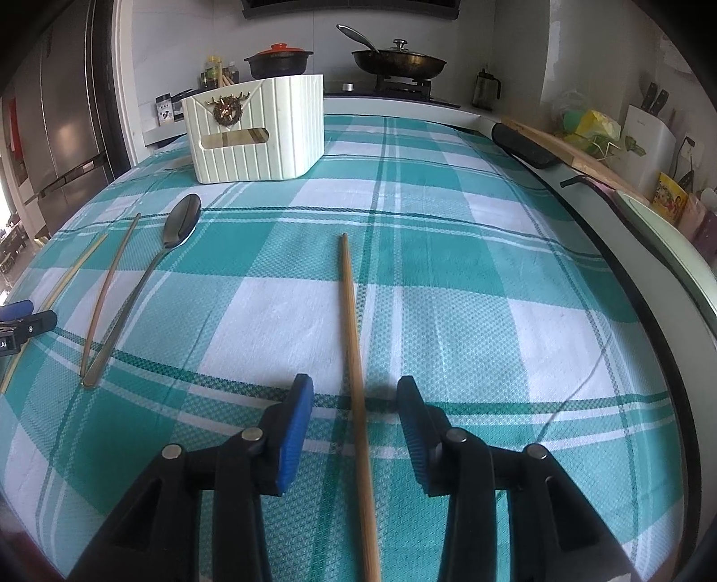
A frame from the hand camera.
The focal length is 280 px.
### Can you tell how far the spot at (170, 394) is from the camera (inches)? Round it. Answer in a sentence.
The spot at (170, 394) is at a depth of 5 in.

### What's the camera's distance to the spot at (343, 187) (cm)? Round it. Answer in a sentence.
The spot at (343, 187) has a depth from the camera of 27 cm.

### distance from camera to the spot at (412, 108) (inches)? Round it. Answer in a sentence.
Looking through the camera, the spot at (412, 108) is about 22 in away.

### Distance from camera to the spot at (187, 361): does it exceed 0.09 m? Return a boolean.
True

